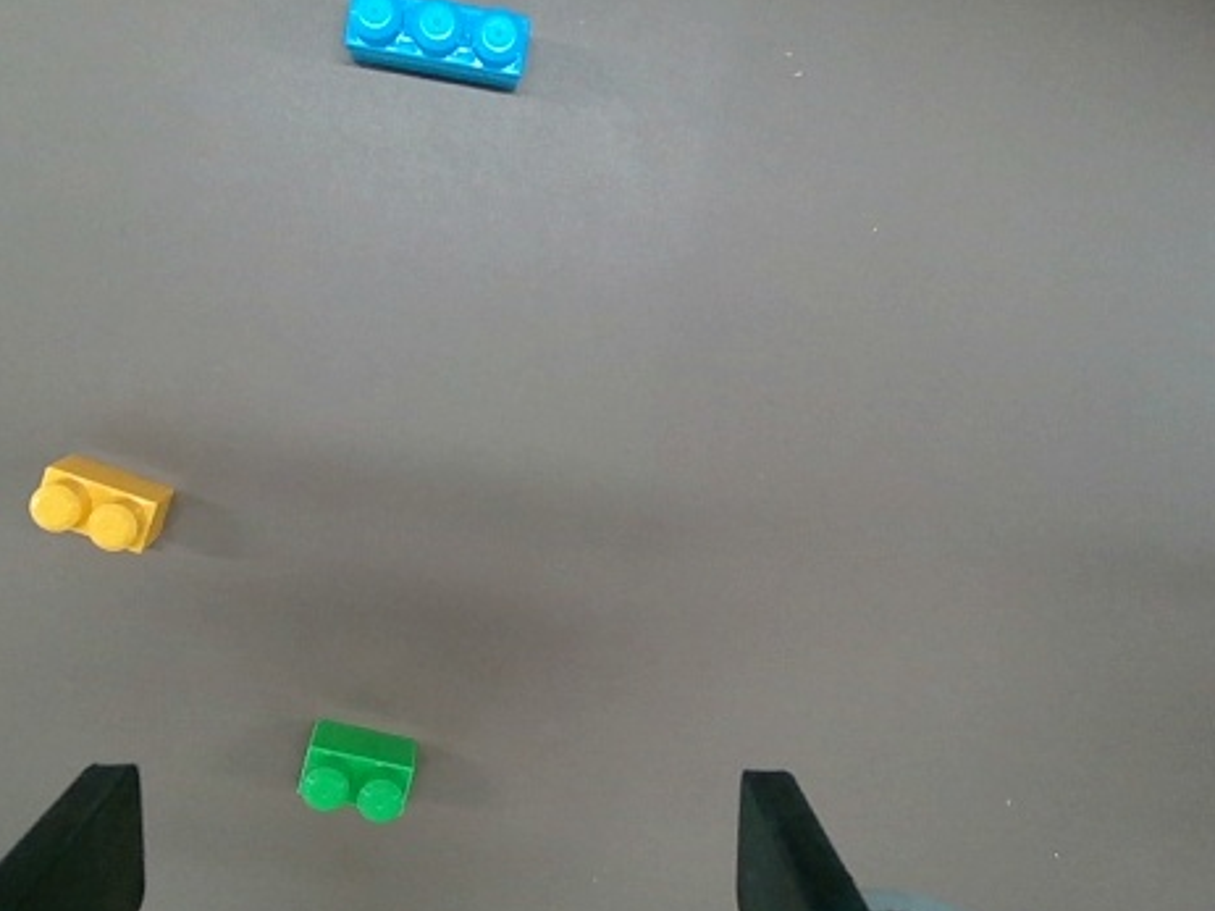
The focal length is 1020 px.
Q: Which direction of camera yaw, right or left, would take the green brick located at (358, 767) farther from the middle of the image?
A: Right
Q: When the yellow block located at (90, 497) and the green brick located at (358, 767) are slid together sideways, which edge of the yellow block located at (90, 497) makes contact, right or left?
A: Right
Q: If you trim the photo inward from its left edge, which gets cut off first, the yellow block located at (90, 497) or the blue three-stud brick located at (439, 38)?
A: The yellow block
